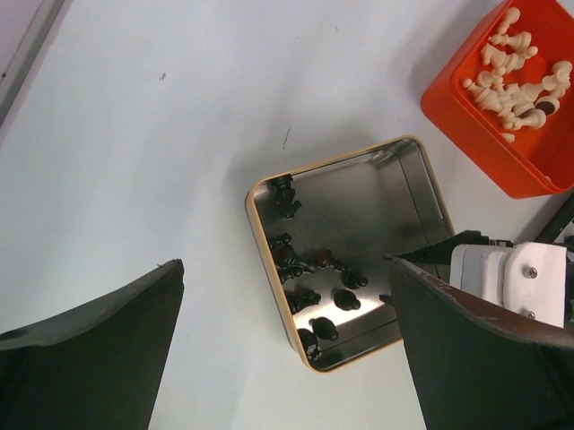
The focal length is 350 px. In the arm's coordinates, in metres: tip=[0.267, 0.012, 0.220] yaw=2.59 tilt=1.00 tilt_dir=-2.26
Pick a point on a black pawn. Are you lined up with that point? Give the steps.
Black pawn: at (324, 327)
Spot straight below the gripper: (245, 257)
Error right in the image ≈ 0.076 m
Error up in the image ≈ -0.070 m
Image right, in the arm's axes = (cos(yaw), sin(yaw)) = (cos(2.59), sin(2.59)) = (-0.852, 0.524)
Image up, in the arm's axes = (-sin(yaw), cos(yaw)) = (-0.524, -0.852)
Move = error right × image right + error up × image up = 0.076 × (-0.852, 0.524) + (-0.070) × (-0.524, -0.852) = (-0.028, 0.099) m
Target = tip + move = (0.267, 0.012) + (-0.028, 0.099) = (0.239, 0.111) m
Distance to move = √((-0.028)² + 0.099²) = 0.103 m
Lined up (within 0.02 m)? 0.103 ≥ 0.02, so no
